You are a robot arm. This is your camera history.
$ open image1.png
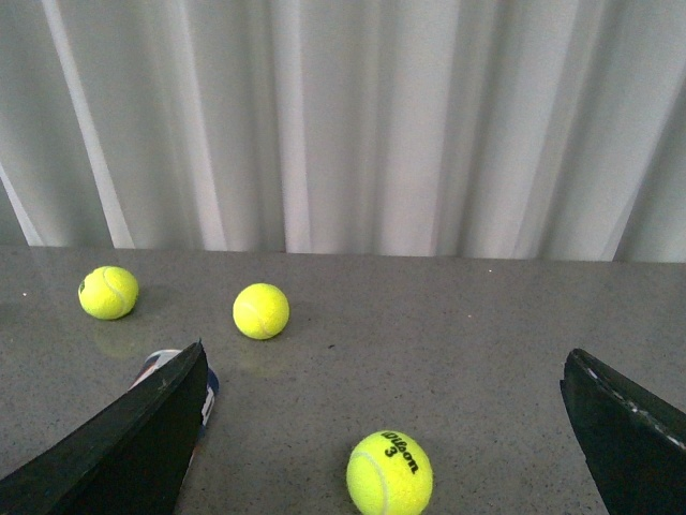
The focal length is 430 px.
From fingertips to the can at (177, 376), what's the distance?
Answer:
44 millimetres.
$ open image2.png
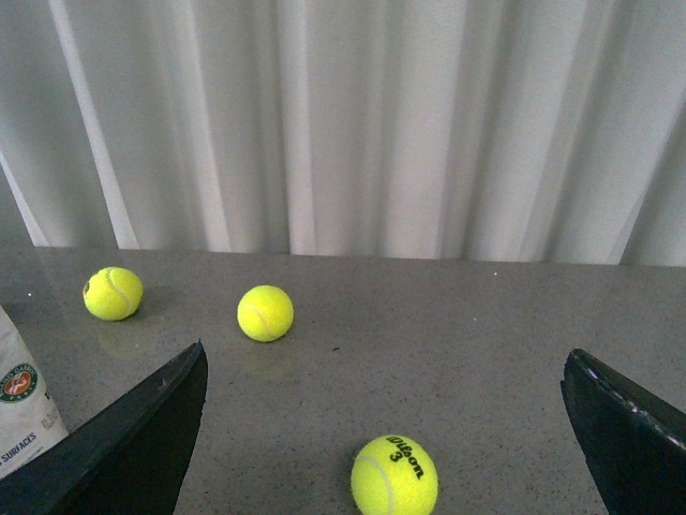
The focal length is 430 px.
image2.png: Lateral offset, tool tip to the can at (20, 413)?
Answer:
Left 242 millimetres.
